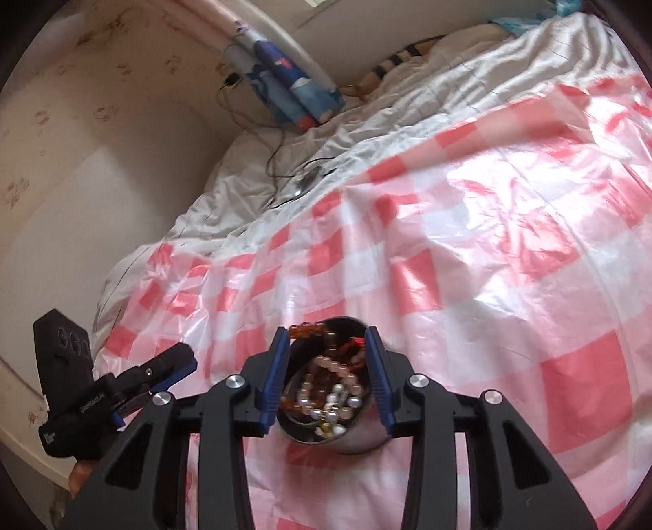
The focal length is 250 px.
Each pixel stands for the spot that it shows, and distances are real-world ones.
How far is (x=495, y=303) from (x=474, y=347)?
0.098ft

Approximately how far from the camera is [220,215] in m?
0.656

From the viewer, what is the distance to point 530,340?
0.103 metres

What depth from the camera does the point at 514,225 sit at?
0.158m

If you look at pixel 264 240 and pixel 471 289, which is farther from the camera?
pixel 264 240

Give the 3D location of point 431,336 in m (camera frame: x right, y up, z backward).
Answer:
(0.067, -0.041, -0.148)

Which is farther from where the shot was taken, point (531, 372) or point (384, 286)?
point (384, 286)

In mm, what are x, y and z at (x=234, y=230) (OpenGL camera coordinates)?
(-268, 122, -682)

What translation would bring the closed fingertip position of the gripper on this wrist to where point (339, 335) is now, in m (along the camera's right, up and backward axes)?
(0.008, -0.010, -0.054)

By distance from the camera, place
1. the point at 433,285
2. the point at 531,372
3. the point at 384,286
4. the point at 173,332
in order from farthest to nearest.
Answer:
1. the point at 173,332
2. the point at 384,286
3. the point at 433,285
4. the point at 531,372

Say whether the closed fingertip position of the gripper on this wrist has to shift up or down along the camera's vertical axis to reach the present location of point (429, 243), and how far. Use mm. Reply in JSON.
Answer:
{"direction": "up", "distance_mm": 61}

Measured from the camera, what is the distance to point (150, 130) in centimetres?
73.9

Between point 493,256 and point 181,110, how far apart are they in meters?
1.340

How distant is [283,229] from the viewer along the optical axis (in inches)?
17.76

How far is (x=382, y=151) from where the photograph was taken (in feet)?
1.424

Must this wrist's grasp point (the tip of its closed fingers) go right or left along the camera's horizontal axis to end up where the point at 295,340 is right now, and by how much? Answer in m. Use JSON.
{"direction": "left", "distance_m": 0.027}

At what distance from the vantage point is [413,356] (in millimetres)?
146

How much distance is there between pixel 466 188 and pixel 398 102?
432 millimetres

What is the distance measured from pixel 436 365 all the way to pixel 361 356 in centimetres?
5.2

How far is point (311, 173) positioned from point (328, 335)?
48.7cm

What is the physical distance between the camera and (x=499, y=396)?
0.063 m

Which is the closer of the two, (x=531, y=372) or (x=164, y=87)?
(x=531, y=372)

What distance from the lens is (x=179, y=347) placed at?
15.6cm

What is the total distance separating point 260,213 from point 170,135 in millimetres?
661

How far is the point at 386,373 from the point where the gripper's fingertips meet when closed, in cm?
4.8

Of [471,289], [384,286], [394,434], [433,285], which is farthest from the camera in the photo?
[384,286]

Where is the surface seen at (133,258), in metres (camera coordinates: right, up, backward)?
(-0.426, 0.031, -0.428)
